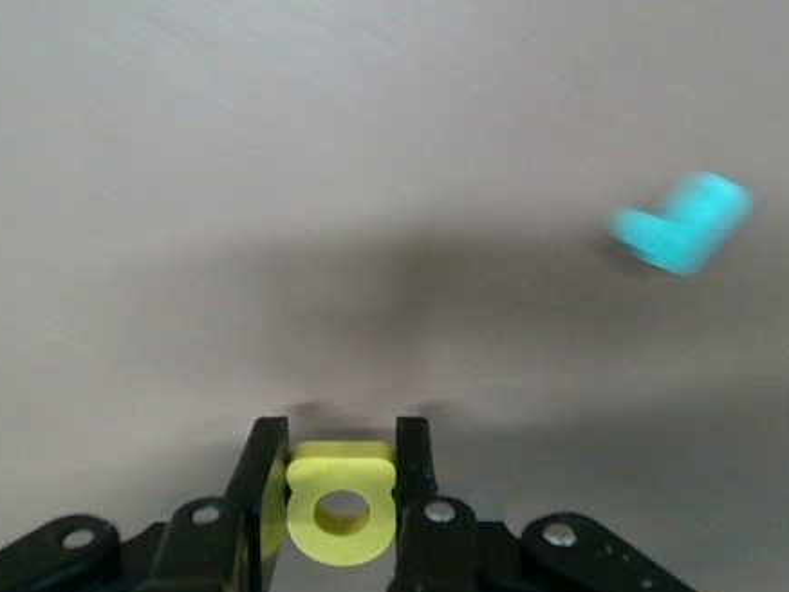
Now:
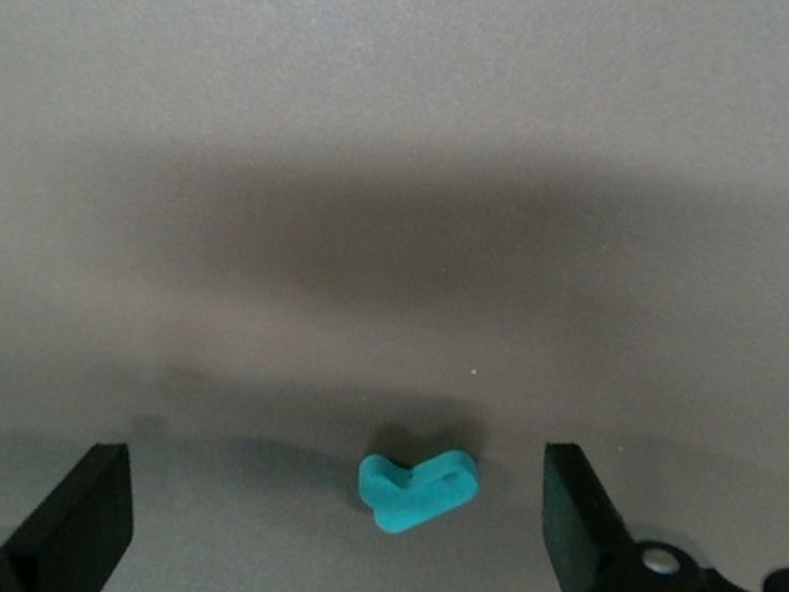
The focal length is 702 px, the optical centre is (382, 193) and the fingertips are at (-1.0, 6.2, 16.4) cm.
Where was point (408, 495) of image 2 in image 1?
[680, 223]
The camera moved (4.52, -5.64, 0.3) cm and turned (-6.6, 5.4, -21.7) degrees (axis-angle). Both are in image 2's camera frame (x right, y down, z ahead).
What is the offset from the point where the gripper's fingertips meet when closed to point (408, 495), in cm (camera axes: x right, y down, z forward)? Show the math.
Match in image 1: (680, 223)
Lens distortion: small
Without the rotation = (680, 223) rotated by (6.6, -5.4, 21.7) degrees = (589, 236)
Shift in y = 236 - 495 = -259 px
Pixels from centre = 236 - 193 = 43 px
Depth = (focal length * move down - pixels from centre * move ahead) / shift = (702 * (-5.64) - 43 * 0.3) / (-259) = (-3959.28 - 12.9) / (-259) = -3972.18 / (-259) = 15.3 cm
Right of the camera = (x - centre x) * depth / focal length = (408 - 382) * 15.3 / 702 = 0.6 cm
Down from the camera = (y - centre y) * depth / focal length = (495 - 193) * 15.3 / 702 = 6.6 cm
Offset = (right, down, depth) - fingertips = (0.6, 6.6, 15.3) - (-1.0, 6.2, 16.4) = (1.6, 0.4, -1.1) cm
Between the fingers? yes
